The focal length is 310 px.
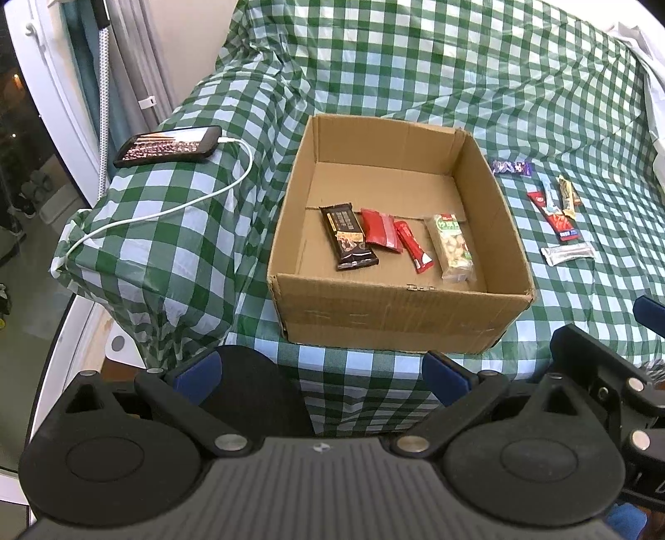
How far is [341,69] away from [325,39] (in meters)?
0.085

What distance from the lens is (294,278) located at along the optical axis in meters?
0.275

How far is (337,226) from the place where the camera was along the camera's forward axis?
420 millimetres

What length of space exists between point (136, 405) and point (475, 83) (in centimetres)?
81.3

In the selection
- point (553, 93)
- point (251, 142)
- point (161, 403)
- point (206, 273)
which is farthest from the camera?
point (553, 93)

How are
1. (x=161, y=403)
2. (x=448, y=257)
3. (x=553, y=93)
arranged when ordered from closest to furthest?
(x=161, y=403)
(x=448, y=257)
(x=553, y=93)

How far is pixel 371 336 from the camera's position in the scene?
34.3cm

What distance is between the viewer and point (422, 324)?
0.312m

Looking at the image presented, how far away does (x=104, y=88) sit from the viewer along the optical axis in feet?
1.586

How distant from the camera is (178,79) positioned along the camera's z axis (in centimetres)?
81.5

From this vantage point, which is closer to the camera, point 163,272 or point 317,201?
point 163,272

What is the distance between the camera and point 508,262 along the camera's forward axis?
1.043 ft

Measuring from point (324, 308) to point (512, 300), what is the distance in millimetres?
190

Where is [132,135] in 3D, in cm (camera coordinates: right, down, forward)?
(-55.1, -40.7, 69.8)

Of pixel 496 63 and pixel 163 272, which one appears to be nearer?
pixel 163 272

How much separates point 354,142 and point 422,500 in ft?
1.736

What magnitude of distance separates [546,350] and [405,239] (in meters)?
0.265

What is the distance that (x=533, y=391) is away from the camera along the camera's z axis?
0.243ft

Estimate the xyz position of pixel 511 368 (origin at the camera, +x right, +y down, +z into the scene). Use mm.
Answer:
(248, 120, 340)

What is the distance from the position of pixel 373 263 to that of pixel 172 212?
0.841ft

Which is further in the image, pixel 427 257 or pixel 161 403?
pixel 427 257

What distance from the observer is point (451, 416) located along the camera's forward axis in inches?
2.69

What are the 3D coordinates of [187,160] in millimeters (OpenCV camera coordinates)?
(-175, -149, 349)
